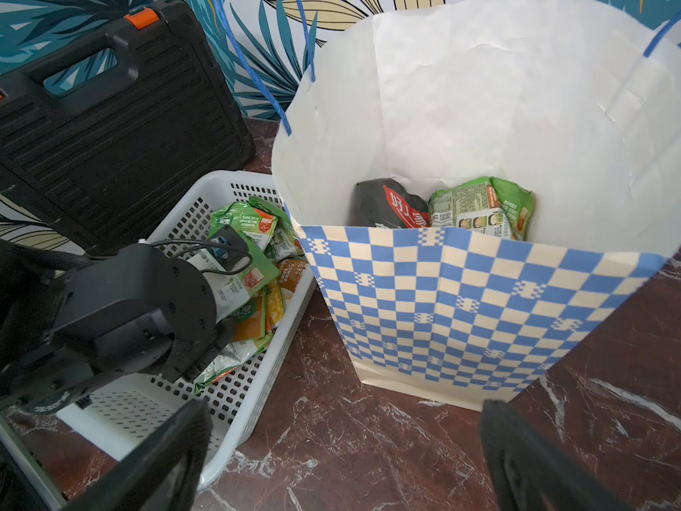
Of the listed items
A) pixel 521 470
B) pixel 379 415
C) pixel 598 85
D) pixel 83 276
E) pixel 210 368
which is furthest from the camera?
pixel 210 368

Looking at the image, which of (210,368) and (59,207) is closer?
(210,368)

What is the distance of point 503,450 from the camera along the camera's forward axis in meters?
0.083

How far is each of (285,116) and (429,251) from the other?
0.154 meters

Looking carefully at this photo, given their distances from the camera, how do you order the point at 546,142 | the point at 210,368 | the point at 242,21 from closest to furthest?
the point at 546,142 < the point at 210,368 < the point at 242,21

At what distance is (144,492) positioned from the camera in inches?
2.72

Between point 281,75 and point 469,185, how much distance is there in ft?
1.656

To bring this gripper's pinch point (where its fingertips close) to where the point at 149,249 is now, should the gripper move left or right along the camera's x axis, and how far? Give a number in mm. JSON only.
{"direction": "left", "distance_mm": 121}

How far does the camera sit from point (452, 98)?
0.326 metres

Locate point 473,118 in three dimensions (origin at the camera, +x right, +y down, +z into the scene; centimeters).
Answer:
(16.0, -15.3, 34.0)

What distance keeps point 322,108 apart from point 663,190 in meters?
0.251

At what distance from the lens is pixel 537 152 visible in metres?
0.313

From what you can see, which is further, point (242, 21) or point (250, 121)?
point (250, 121)

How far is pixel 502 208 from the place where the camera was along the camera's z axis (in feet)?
1.198

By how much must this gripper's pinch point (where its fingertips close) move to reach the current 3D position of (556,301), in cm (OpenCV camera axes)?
(10.6, -2.8, 4.6)

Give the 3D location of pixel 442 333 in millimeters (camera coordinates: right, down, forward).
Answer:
(70, 50, 198)

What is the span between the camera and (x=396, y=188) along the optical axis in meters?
0.422

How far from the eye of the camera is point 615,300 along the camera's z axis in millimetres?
132

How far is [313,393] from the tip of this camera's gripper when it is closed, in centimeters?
29.8

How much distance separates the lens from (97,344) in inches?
7.06

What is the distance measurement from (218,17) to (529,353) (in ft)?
2.638

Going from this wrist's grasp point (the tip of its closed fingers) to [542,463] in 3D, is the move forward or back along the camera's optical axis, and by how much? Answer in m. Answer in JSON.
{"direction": "back", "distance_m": 0.029}

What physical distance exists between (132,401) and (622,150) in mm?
554

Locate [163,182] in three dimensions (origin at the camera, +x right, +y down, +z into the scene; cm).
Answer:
(-33.1, -12.7, 53.8)

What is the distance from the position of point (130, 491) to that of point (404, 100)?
1.232ft

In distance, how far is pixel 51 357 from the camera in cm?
17.0
